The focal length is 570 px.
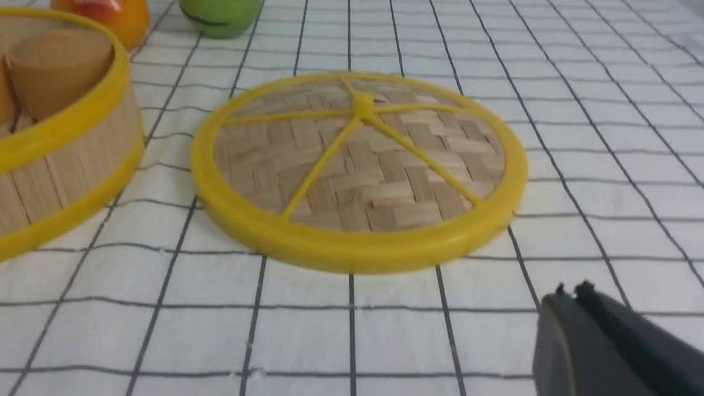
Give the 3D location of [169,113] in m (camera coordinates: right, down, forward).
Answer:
(-0.143, -0.066, 0.447)

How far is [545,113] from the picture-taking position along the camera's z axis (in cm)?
46.8

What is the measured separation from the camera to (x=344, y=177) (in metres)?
0.338

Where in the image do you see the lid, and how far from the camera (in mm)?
(357, 170), 341 mm

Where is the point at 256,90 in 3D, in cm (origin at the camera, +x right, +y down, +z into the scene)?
(-7.4, -8.4, 44.6)

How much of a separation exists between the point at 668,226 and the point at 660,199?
3.1 centimetres

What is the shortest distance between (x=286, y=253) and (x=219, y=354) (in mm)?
67

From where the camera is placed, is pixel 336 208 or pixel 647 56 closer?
pixel 336 208

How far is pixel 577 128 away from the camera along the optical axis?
0.449m

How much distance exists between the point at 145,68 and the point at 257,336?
32.8cm

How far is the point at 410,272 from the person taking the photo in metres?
0.313

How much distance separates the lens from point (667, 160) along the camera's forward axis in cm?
41.5

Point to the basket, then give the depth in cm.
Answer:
(30, 175), 30.0 cm

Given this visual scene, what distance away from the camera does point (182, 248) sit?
0.322 m

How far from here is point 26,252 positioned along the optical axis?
0.316 metres

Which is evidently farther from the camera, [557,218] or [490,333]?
[557,218]

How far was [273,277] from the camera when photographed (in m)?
0.307

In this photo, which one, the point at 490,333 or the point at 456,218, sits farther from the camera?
the point at 456,218

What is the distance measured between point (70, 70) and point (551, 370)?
35.3 centimetres
